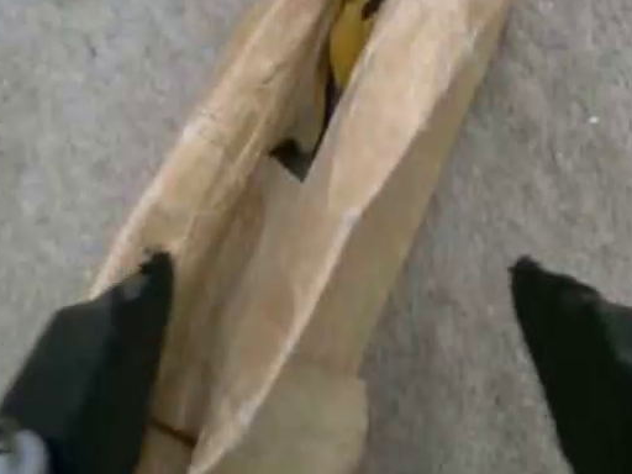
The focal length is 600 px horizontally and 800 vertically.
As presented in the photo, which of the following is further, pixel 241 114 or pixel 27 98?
pixel 27 98

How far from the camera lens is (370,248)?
0.430ft

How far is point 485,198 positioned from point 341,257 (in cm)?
6.9

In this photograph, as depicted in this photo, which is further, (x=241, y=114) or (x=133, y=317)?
(x=241, y=114)

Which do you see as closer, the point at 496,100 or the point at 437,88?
the point at 437,88

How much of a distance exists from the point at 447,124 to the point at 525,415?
0.065 m

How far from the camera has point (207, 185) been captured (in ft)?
0.459

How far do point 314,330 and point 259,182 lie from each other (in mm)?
36

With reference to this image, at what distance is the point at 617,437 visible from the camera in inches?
3.62

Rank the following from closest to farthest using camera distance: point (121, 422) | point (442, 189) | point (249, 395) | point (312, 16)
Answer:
point (121, 422), point (249, 395), point (312, 16), point (442, 189)

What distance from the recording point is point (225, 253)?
145 millimetres

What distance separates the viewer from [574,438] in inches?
4.12

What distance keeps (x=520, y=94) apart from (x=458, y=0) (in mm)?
62

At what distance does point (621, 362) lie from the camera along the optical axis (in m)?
0.091

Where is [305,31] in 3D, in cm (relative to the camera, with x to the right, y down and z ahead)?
(-0.3, -3.7, 14.6)

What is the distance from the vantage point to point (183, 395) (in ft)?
0.435

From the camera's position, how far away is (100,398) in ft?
0.286

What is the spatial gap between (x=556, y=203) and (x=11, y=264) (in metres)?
0.160

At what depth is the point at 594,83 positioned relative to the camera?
0.622 ft

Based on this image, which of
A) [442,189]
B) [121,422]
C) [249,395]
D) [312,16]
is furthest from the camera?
[442,189]

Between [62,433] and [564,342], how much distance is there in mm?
84

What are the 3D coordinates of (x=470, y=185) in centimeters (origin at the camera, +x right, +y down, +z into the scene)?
(4.5, -1.1, 17.9)

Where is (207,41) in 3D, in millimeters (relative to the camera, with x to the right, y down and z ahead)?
(-35, -46, 194)
